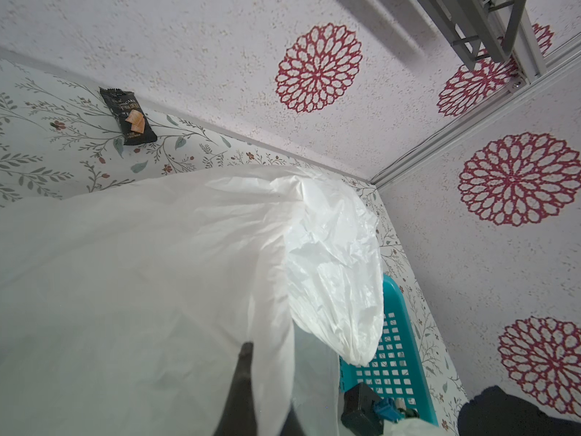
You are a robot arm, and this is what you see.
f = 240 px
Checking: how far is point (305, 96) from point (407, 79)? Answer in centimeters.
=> 23.5
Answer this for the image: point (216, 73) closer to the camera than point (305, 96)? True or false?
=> True
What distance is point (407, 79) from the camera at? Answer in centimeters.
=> 57.9
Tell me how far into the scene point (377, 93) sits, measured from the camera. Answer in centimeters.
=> 58.9
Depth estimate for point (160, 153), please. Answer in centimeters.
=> 36.9
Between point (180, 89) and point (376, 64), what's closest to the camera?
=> point (180, 89)
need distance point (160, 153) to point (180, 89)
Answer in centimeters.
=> 14.3
